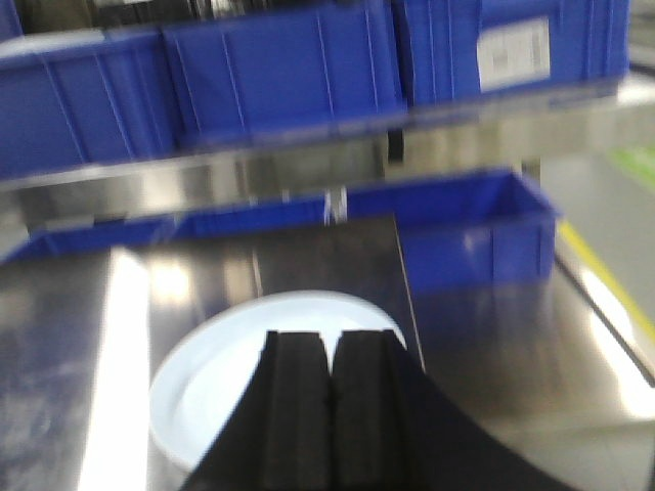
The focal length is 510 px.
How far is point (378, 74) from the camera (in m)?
0.743
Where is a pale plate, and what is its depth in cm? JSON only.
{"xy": [201, 381], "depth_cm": 38.6}
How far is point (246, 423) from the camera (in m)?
0.087
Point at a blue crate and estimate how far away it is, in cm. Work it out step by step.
Position in the image: (258, 76)
Edge pixels: (176, 88), (396, 56)
Span in pixels = √((396 − 176)² + (88 − 56)²) = 222 px
Actual span ≈ 32.6 cm
Depth = focal length × actual span ÷ span in pixels = 510 × 32.6 ÷ 222 = 74.9 cm
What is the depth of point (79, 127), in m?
0.682
